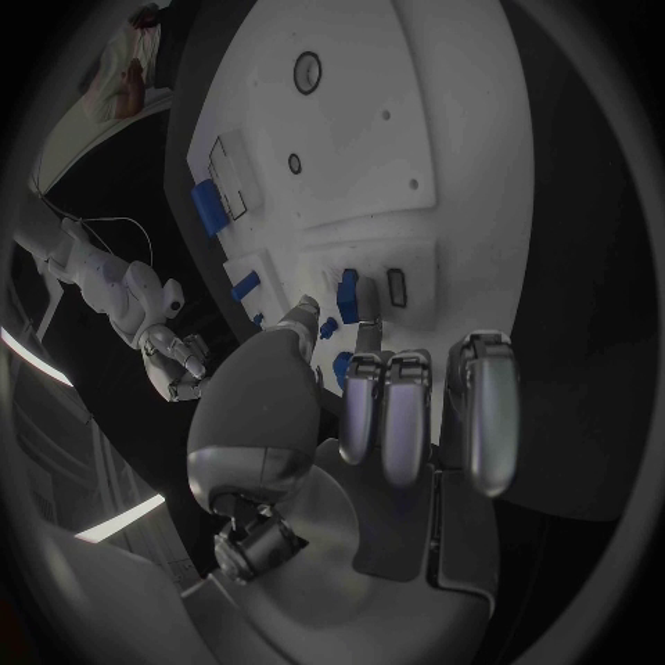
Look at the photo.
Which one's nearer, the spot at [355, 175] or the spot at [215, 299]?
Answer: spot at [355, 175]
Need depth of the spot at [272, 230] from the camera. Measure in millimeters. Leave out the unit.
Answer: 180
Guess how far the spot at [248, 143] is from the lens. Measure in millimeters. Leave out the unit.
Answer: 129
